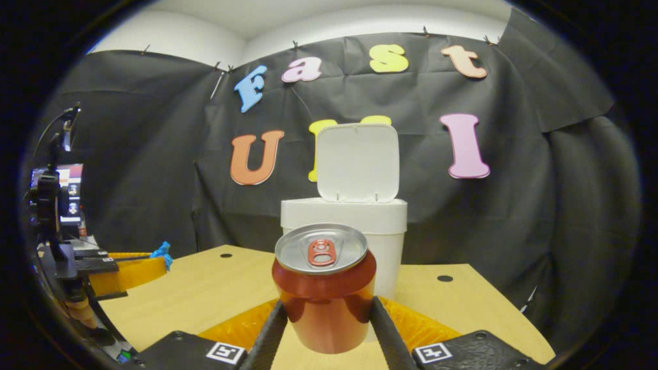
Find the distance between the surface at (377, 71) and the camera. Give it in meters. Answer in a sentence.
The depth of the surface at (377, 71) is 0.837 meters.
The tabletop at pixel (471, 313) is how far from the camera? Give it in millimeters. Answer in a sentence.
The estimated depth of the tabletop at pixel (471, 313) from the camera is 305 millimeters.
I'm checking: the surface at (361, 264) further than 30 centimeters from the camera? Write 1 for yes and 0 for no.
0
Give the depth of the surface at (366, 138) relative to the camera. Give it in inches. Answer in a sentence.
The range from the camera to the surface at (366, 138) is 17.9 inches.
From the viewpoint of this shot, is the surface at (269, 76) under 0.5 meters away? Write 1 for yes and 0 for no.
0
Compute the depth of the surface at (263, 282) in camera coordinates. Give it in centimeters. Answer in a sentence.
The camera is separated from the surface at (263, 282) by 54.9 centimeters.
